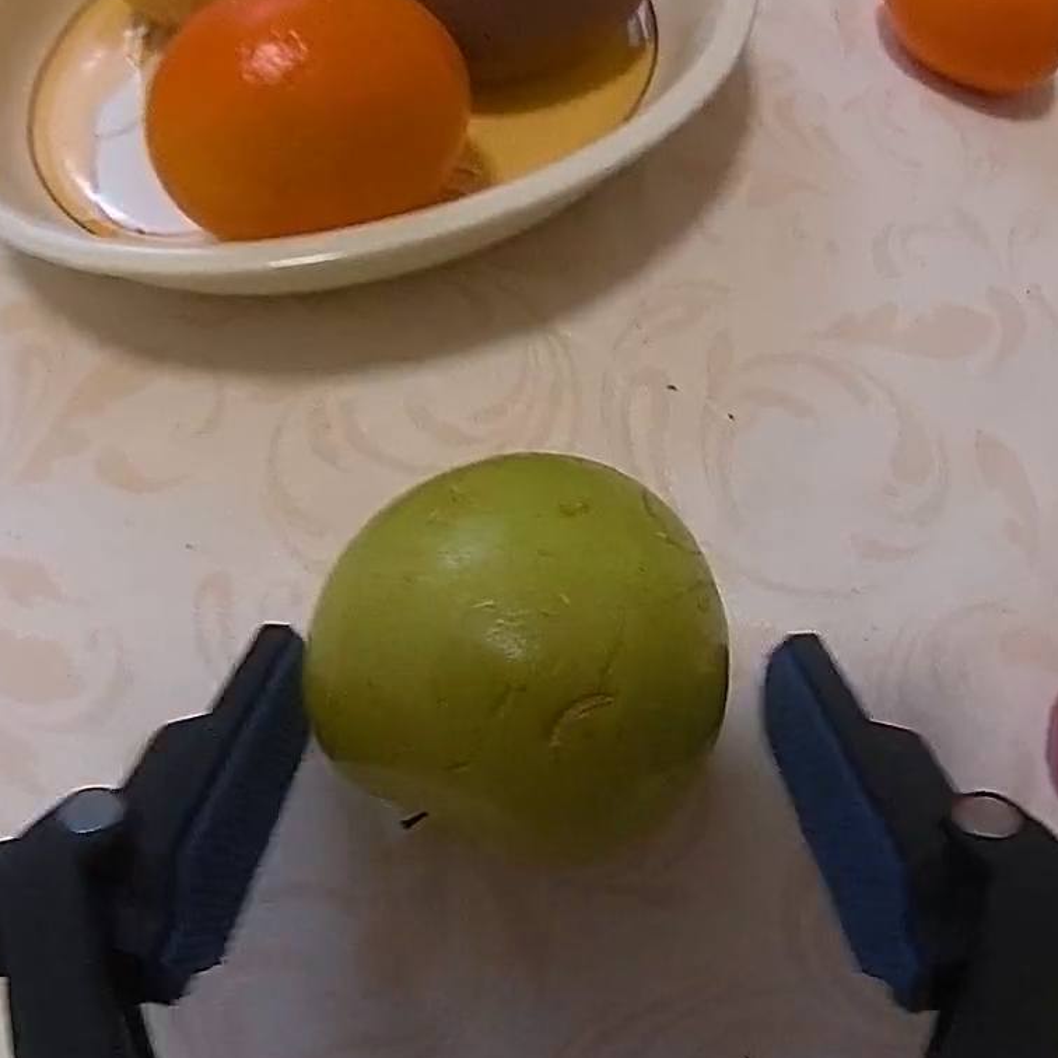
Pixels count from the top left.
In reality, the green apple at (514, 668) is 2 inches wide.
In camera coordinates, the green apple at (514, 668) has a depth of 3 inches.
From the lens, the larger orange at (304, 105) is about 5 inches away.
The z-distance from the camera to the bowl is 7 inches.
